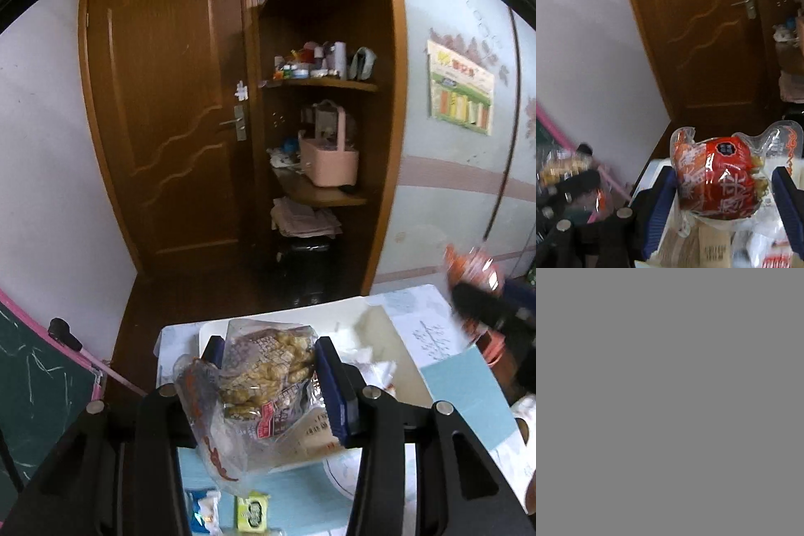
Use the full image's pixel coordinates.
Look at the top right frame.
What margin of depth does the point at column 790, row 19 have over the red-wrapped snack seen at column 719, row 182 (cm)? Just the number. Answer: 86.9
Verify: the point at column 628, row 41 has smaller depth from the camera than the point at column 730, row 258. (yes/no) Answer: no
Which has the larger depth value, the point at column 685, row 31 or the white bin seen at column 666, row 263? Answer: point at column 685, row 31
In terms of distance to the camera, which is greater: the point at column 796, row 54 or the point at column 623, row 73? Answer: point at column 623, row 73
